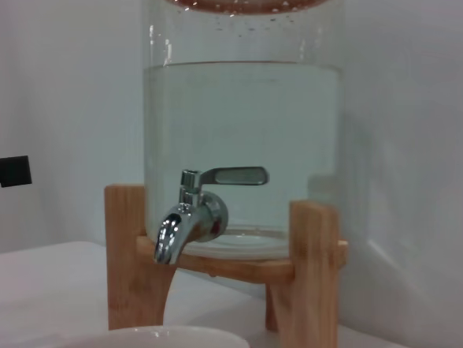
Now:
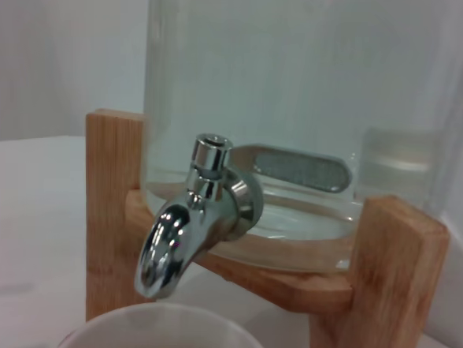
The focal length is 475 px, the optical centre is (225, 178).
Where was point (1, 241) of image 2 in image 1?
[30, 315]
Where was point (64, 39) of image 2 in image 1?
[64, 163]
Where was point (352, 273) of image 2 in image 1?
[291, 254]
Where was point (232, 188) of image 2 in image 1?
[207, 203]
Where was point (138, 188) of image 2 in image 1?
[144, 233]
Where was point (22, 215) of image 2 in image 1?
[43, 297]
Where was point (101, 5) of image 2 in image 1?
[94, 131]
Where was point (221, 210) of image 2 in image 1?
[201, 215]
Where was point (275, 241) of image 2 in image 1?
[239, 241]
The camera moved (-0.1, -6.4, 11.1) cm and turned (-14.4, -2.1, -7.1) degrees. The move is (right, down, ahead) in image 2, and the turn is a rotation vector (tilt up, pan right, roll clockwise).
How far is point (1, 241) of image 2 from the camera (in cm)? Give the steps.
Match in image 1: (30, 315)
Lens distortion: small
Without the rotation = (30, 315) rotated by (14.4, 2.1, 7.1) degrees = (49, 169)
Disparity in y = 169 − 241 = -72 px
Pixels from centre = 169 − 178 = -9 px
Depth = (focal length × move down − pixels from centre × move ahead) / disparity = (475 × (-6.4) − (-9) × 11.1) / (-72) = (-3040 − (-99.9)) / (-72) = -2940.1 / (-72) = 40.8 cm
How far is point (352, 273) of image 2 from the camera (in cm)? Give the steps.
Match in image 1: (291, 254)
Lens distortion: small
Without the rotation = (291, 254) rotated by (14.4, 2.1, 7.1) degrees = (306, 143)
Disparity in y = 143 − 273 = -130 px
Pixels from centre = 143 − 178 = -35 px
Depth = (focal length × move down − pixels from centre × move ahead) / disparity = (475 × (-6.4) − (-35) × 11.1) / (-130) = (-3040 − (-388.5)) / (-130) = -2651.5 / (-130) = 20.4 cm
